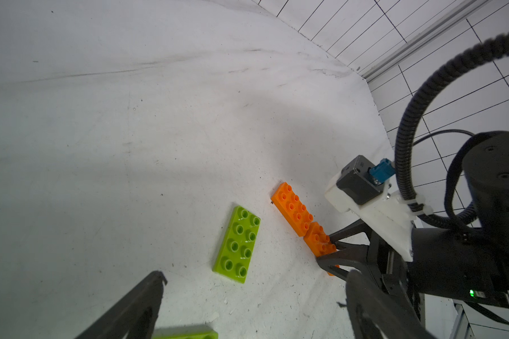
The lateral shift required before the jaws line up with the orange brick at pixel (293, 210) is 6.0cm right.
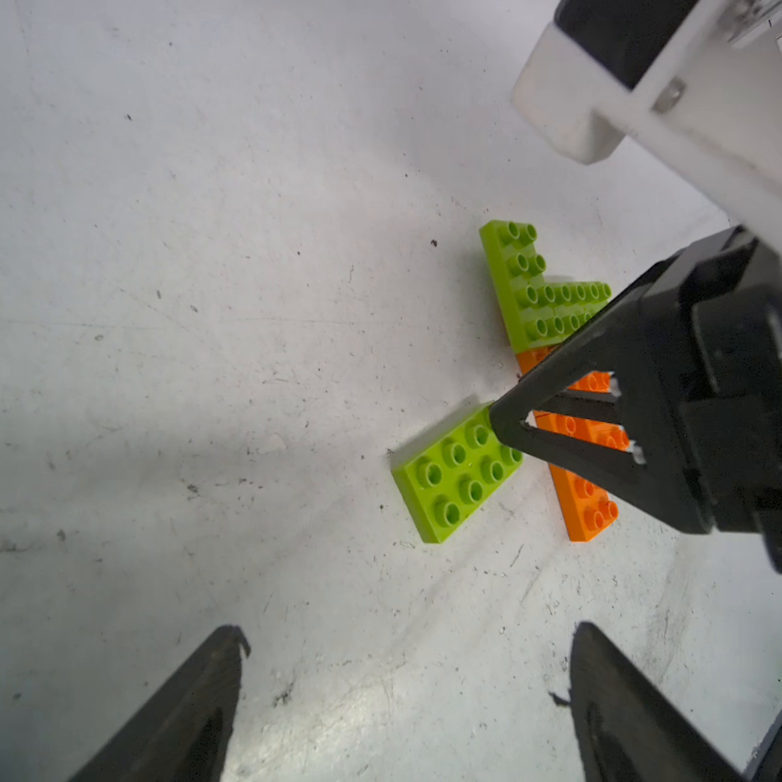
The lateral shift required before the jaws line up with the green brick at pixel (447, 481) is 2.5cm right.
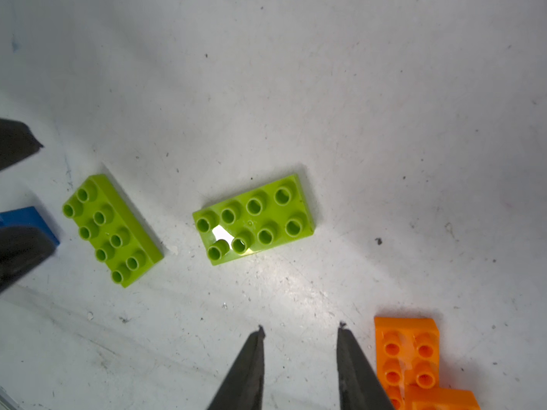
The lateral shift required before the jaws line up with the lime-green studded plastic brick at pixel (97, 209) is 12.7cm left.
